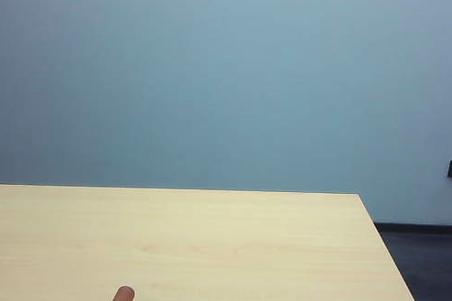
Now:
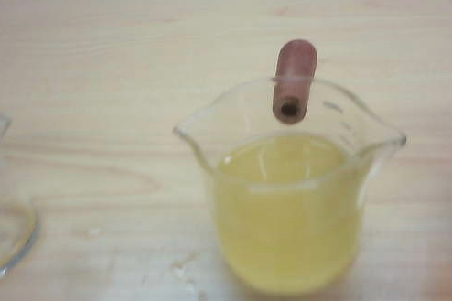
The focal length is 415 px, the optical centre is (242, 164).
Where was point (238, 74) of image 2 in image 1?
[107, 289]
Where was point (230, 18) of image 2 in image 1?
[116, 249]
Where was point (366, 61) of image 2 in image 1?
[175, 287]
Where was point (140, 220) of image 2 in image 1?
out of view
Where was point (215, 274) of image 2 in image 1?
out of view
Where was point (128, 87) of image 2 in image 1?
[44, 292]
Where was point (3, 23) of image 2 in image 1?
out of view
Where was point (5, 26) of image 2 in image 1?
out of view
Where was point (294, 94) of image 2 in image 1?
out of view
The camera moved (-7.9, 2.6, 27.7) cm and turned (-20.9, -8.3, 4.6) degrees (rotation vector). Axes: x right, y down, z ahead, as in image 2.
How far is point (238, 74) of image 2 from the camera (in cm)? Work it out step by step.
In image 1: (107, 289)
Lens distortion: small
Corrected for the turn = (107, 289) rotated by (20.9, 8.3, -4.6) degrees = (179, 140)
Disparity in y = 140 - 74 = 66 px
Pixels from centre = 140 - 164 = -24 px
Depth = (focal length × move down - pixels from centre × move ahead) / disparity = (415 × 2.6 - (-24) × 27.7) / 66 = (1079 - (-664.8)) / 66 = 1743.8 / 66 = 26.4 cm
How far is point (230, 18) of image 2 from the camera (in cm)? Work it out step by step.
In image 1: (116, 249)
Lens distortion: small
Corrected for the turn = (116, 249) rotated by (20.9, 8.3, -4.6) degrees = (182, 103)
Disparity in y = 103 - 18 = 85 px
Pixels from centre = 103 - 164 = -61 px
Depth = (focal length × move down - pixels from centre × move ahead) / disparity = (415 × 2.6 - (-61) × 27.7) / 85 = (1079 - (-1689.7)) / 85 = 2768.7 / 85 = 32.6 cm
